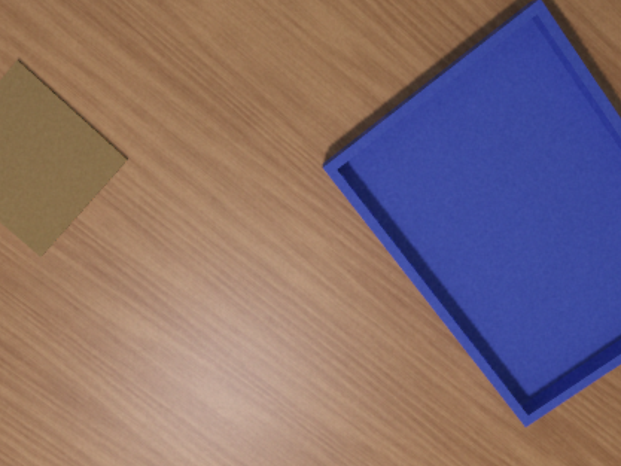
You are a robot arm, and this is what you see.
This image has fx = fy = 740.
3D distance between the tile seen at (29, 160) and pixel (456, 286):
229 millimeters
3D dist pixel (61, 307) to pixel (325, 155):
163 millimeters
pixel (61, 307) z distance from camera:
395 millimeters
